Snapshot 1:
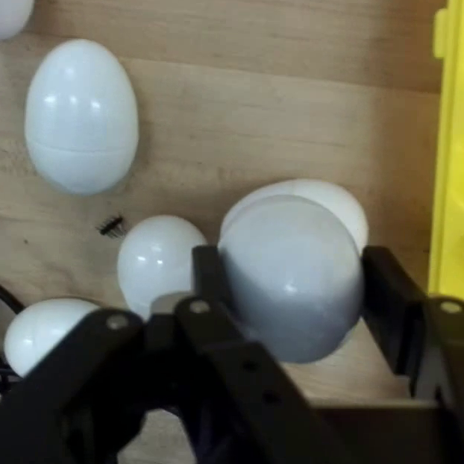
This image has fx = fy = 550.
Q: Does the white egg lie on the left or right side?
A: Left.
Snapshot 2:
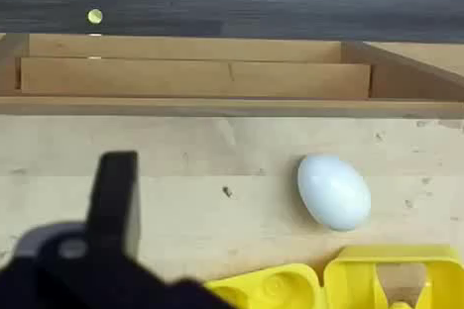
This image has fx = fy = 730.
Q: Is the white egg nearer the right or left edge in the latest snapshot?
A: Right.
